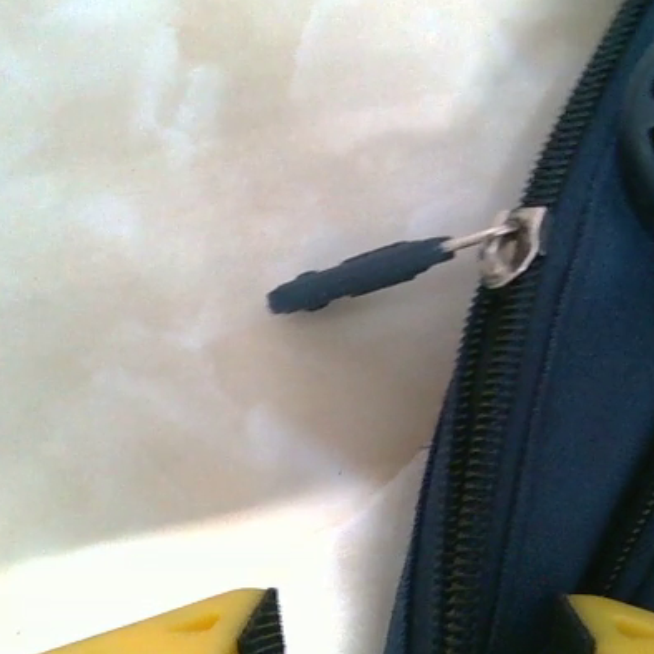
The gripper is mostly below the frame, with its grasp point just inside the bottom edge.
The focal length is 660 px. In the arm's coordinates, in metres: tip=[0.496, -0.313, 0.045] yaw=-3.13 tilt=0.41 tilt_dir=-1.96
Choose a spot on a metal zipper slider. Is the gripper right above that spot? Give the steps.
Metal zipper slider: at (510, 244)
Where the gripper would land: (417, 624)
Error right in the image ≈ 0.014 m
Error up in the image ≈ 0.055 m
Image right, in the arm's axes = (cos(yaw), sin(yaw)) = (cos(-3.13), sin(-3.13)) = (-1.000, -0.012)
Image up, in the arm's axes = (-sin(yaw), cos(yaw)) = (0.012, -1.000)
Move = error right × image right + error up × image up = 0.014 × (-1.000, -0.012) + 0.055 × (0.012, -1.000) = (-0.013, -0.055) m
New position = tip + move = (0.496, -0.313) + (-0.013, -0.055) = (0.483, -0.368) m
Distance to move = √((-0.013)² + (-0.055)²) = 0.057 m
Lined up (within 0.02 m)? 0.057 ≥ 0.02, so no
